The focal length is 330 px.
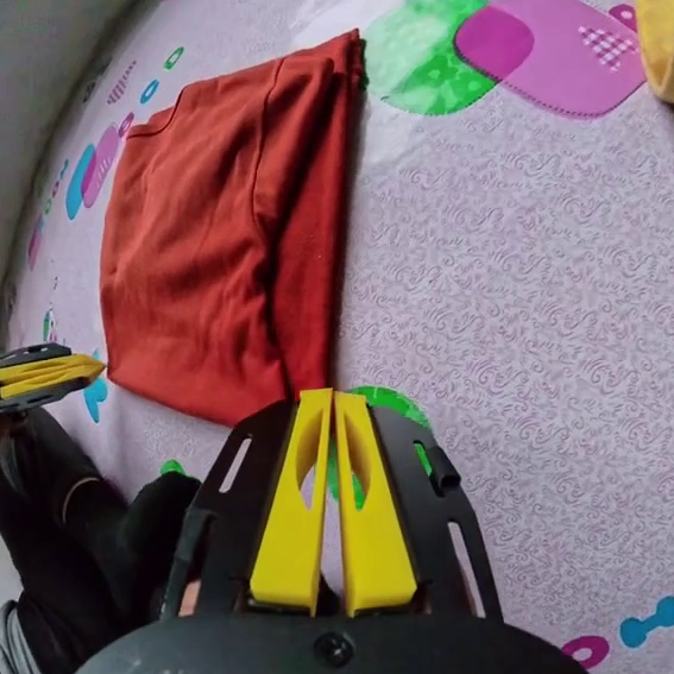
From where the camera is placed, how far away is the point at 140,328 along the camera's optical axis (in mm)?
275

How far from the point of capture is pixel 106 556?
0.778 feet

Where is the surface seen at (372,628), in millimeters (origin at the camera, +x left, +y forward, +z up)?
(-6, 40, -46)

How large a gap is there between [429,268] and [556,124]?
117 mm

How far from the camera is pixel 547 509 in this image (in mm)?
140

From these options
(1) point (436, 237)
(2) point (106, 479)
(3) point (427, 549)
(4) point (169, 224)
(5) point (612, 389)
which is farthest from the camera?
(2) point (106, 479)

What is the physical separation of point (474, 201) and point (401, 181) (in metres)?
0.04

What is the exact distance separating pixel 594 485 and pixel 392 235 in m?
0.18

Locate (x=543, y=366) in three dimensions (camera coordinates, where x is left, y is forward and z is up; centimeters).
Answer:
(-10.4, 14.8, -1.2)

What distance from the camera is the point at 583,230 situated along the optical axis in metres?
0.14

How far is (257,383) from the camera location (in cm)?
21.5

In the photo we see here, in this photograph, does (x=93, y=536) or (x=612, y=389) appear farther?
(x=93, y=536)

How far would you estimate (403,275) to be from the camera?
186mm

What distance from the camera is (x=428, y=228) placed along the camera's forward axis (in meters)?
0.18

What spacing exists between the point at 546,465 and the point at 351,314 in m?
0.14

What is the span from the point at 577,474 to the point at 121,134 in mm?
611

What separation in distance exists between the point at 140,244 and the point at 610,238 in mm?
327

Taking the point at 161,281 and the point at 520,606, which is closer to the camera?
the point at 520,606

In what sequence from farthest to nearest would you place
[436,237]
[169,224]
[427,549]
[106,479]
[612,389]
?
[106,479] → [169,224] → [436,237] → [612,389] → [427,549]

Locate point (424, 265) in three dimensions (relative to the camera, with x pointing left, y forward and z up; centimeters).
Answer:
(-4.8, 18.0, 4.0)

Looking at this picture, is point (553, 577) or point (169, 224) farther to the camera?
point (169, 224)

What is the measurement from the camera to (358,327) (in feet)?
0.65

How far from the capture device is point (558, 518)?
0.445 ft
